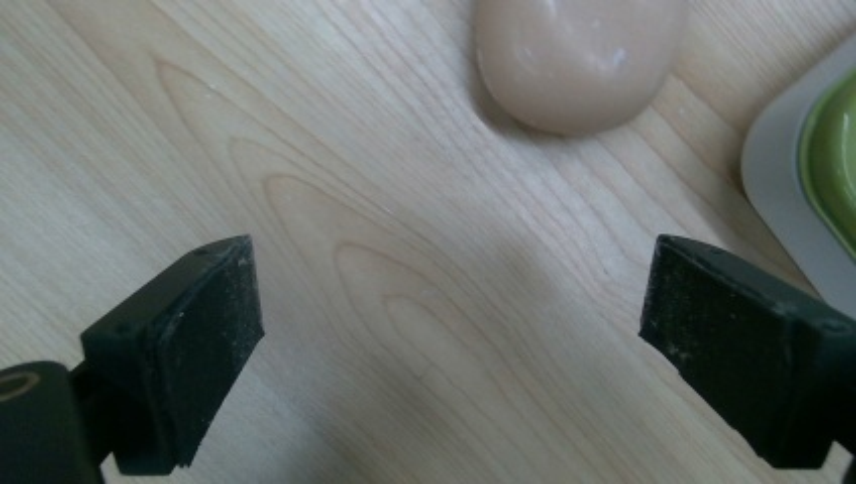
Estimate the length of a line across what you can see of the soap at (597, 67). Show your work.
Actual size ≈ 5.0 cm
Edges: (479, 67), (669, 67)
Size in pixels = 669 - 479 = 190 px
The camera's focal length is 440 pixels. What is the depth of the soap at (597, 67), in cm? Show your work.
Depth = focal length * actual size / size in pixels = 440 * 5.0 / 190 = 11.6 cm
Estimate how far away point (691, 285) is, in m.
0.08
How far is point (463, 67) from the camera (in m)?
0.13
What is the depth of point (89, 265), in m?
0.13
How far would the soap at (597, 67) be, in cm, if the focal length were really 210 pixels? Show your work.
Depth = focal length * actual size / size in pixels = 210 * 5.0 / 190 = 5.5 cm
